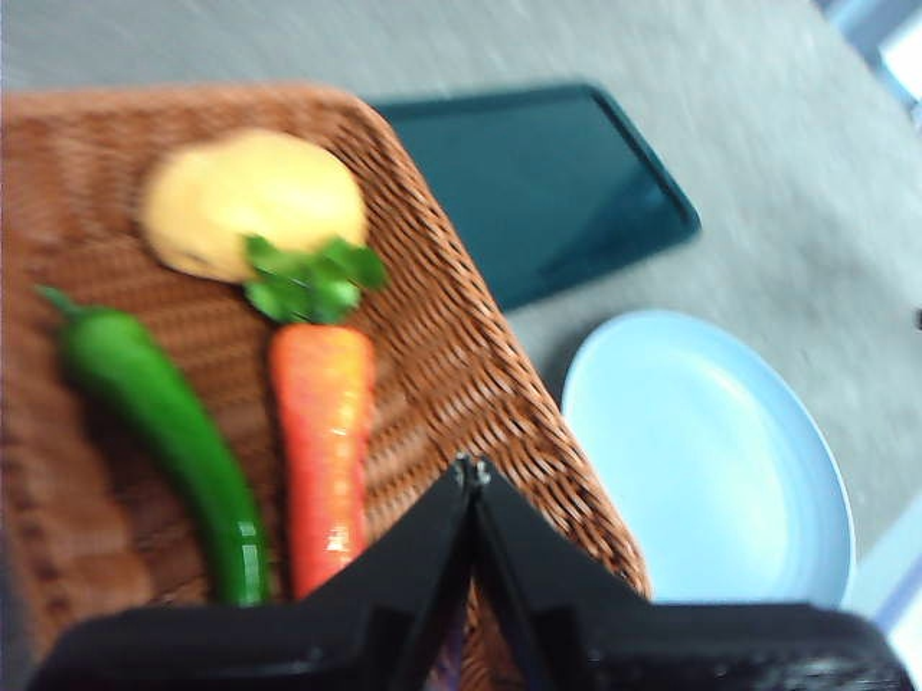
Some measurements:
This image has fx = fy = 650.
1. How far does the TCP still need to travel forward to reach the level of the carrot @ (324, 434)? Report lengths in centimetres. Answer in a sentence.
To be level with the carrot @ (324, 434), the gripper must still advance 11.6 cm.
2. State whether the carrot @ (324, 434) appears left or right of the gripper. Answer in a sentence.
For alignment with the carrot @ (324, 434), the direction of travel is left.
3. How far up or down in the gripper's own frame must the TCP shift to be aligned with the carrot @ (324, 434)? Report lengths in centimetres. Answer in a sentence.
The gripper's vertical error to the carrot @ (324, 434), expressed in its own frame, is 5.2 cm down.
